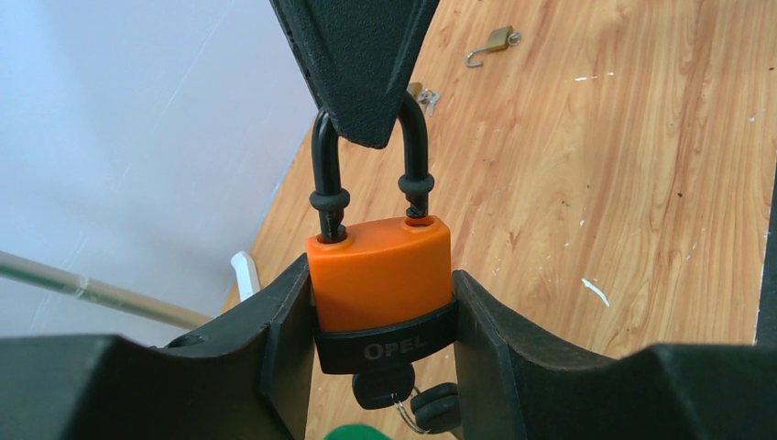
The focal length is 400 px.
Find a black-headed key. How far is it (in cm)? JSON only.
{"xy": [384, 386], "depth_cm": 12.1}
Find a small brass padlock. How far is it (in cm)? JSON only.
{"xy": [495, 41], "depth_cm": 57.7}
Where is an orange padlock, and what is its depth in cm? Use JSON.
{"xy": [380, 274], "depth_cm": 11.3}
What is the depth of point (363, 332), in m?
0.115
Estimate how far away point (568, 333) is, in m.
0.358
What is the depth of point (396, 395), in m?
0.123
